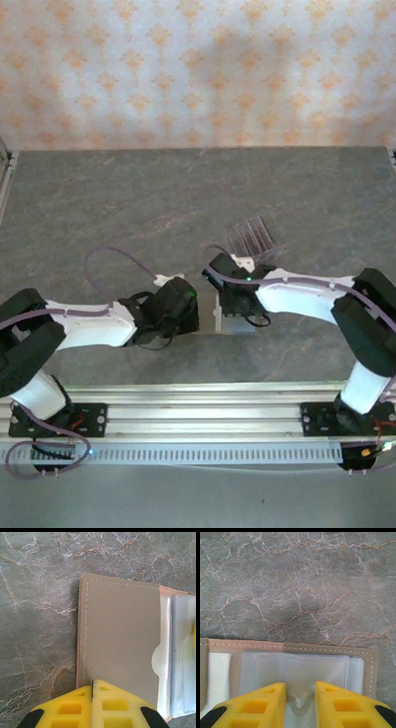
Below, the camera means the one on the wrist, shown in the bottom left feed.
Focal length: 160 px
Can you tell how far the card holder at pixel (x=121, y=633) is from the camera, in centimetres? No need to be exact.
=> 10 centimetres
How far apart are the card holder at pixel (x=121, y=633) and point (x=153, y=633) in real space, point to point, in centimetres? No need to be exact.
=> 3 centimetres
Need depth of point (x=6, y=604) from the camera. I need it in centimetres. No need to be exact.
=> 8 centimetres
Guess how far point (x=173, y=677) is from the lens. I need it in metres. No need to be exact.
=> 0.13 metres
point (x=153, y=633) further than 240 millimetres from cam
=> Nope
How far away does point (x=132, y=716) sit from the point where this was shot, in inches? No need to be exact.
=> 2 inches
